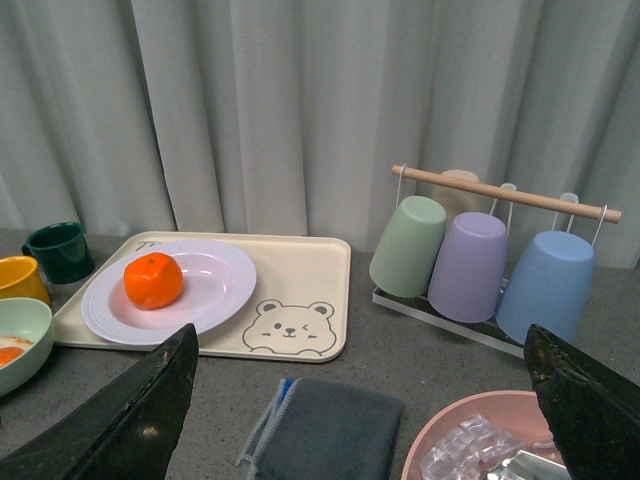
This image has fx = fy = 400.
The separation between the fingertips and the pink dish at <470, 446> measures 9.9 in.
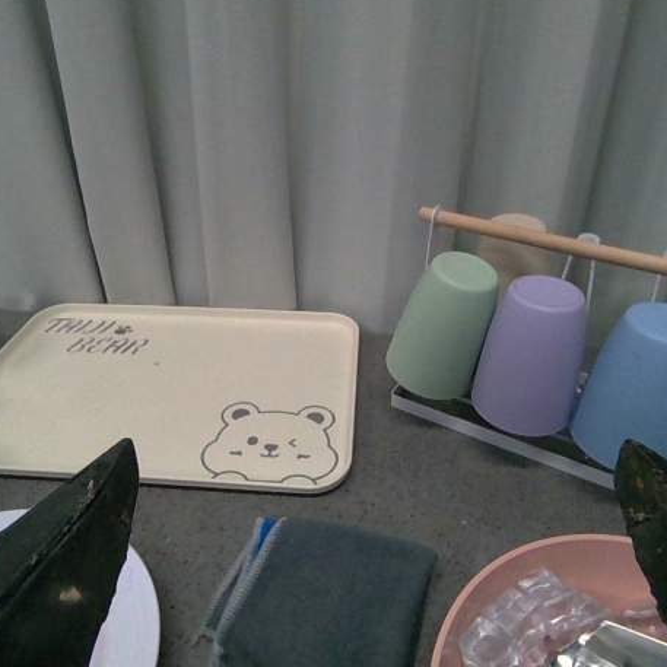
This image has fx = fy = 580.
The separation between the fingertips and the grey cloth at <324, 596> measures 12.0 in.
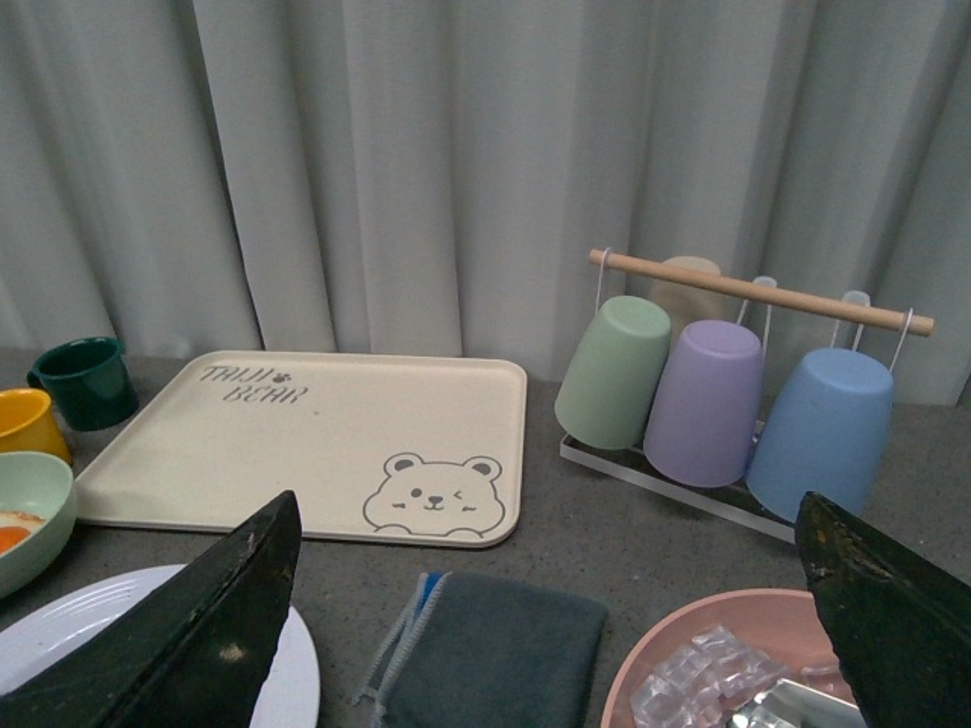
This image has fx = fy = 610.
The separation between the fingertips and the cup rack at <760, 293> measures 17.3 in.
